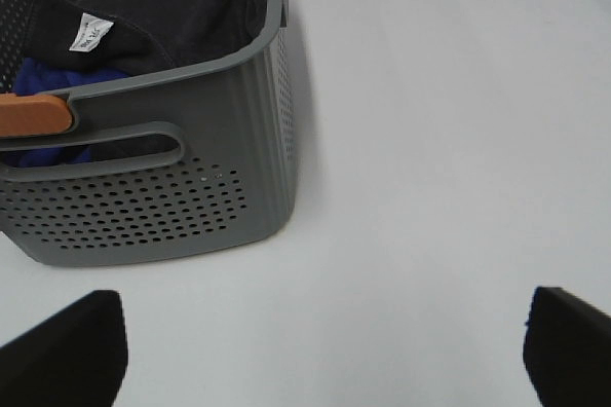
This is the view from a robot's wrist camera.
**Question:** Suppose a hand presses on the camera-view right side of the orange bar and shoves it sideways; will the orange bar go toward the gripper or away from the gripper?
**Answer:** away from the gripper

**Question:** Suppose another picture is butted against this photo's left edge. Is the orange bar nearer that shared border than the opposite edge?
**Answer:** yes

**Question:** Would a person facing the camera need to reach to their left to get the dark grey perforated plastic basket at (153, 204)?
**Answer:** no

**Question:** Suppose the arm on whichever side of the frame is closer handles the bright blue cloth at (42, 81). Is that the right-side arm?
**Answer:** no

